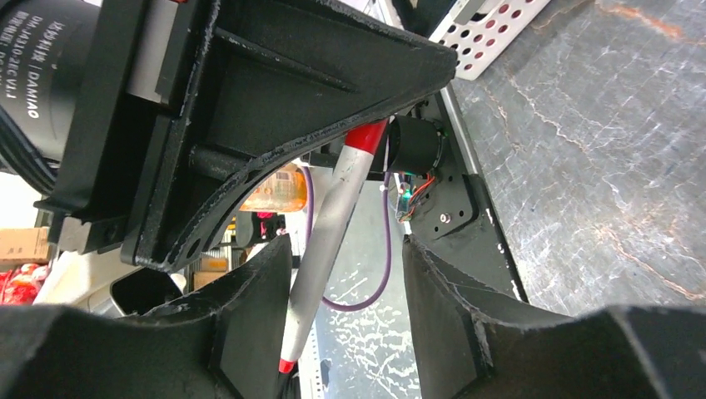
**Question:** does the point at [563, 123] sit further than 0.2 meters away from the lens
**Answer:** Yep

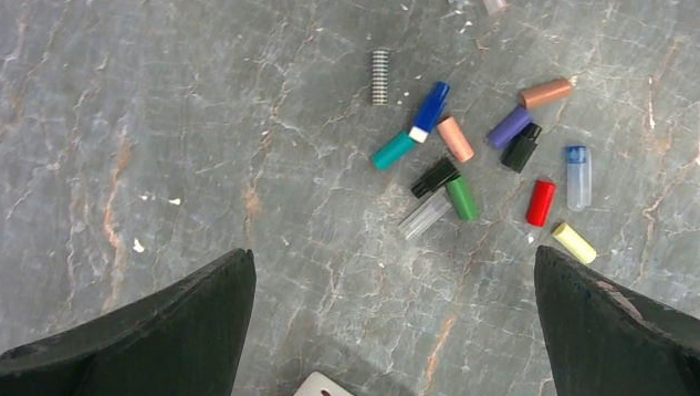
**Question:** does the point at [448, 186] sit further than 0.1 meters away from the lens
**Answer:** Yep

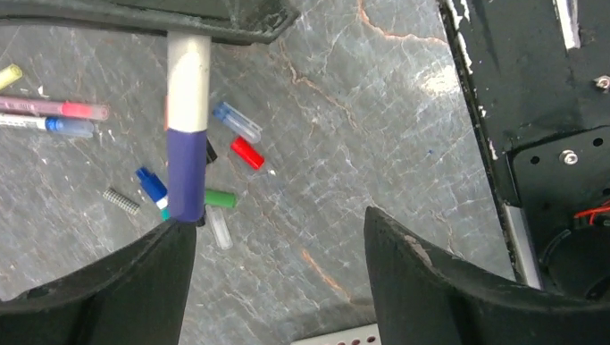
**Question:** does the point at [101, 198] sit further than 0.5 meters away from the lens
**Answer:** Nope

